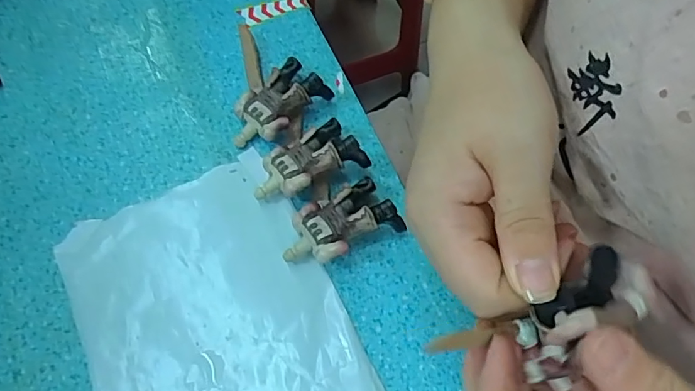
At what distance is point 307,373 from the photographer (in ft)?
0.777

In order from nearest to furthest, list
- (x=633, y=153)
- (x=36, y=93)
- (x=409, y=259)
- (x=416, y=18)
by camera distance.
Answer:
(x=633, y=153) → (x=409, y=259) → (x=36, y=93) → (x=416, y=18)

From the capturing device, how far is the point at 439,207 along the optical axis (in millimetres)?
184

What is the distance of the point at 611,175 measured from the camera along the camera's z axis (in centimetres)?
20.5

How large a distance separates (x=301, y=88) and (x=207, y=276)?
0.377ft

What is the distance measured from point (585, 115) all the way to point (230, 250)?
18.0 cm

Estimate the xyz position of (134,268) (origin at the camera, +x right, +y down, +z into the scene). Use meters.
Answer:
(-0.107, 0.037, 0.251)

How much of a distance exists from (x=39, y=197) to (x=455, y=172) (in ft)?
0.728

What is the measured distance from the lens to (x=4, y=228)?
25.9 cm

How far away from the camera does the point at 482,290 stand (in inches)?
7.07

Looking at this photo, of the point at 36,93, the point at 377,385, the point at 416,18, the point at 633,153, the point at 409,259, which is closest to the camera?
the point at 633,153

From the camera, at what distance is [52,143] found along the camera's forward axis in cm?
28.2

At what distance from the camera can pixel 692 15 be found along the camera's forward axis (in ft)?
0.527

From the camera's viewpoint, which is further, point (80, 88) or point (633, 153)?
point (80, 88)

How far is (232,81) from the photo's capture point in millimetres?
306

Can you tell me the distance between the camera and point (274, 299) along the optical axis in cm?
25.1

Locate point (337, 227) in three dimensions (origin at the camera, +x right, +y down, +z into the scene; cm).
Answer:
(-0.5, 1.6, 25.1)

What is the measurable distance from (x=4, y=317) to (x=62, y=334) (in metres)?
0.030

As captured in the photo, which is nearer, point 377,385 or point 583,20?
point 583,20

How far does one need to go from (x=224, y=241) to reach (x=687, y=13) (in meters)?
0.218

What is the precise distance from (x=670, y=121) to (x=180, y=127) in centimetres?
24.0

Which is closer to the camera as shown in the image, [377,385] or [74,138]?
[377,385]

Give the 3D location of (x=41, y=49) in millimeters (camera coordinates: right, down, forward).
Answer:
(-188, -90, 307)
